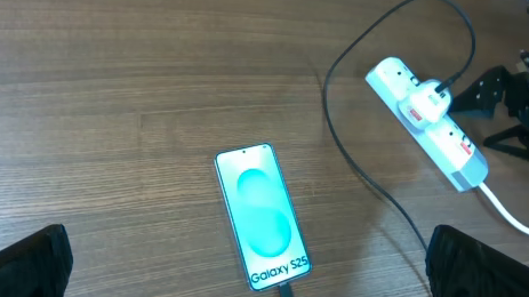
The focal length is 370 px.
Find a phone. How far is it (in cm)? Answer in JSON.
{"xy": [271, 246], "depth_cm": 38.5}
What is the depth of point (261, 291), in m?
0.370
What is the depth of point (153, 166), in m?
0.389
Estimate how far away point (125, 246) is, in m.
0.349
